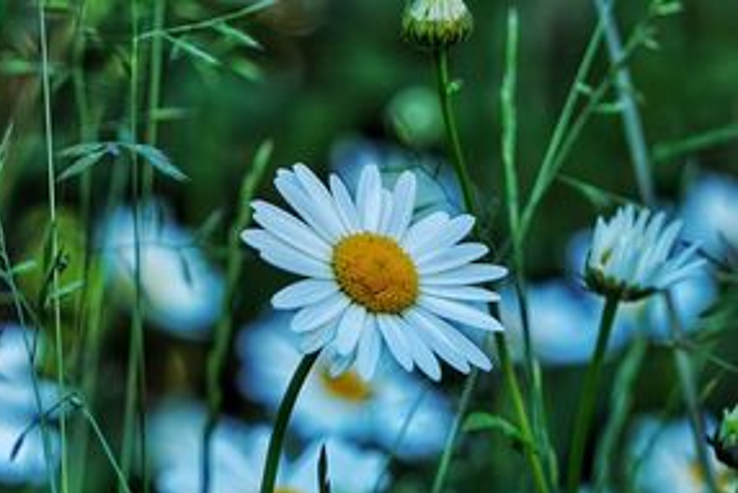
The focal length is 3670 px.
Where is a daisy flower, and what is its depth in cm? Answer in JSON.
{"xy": [375, 274], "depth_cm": 66.1}
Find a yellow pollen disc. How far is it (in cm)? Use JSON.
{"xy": [375, 272], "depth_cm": 66.1}
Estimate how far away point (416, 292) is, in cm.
66.6
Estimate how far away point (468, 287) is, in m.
0.671
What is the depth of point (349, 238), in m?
0.665
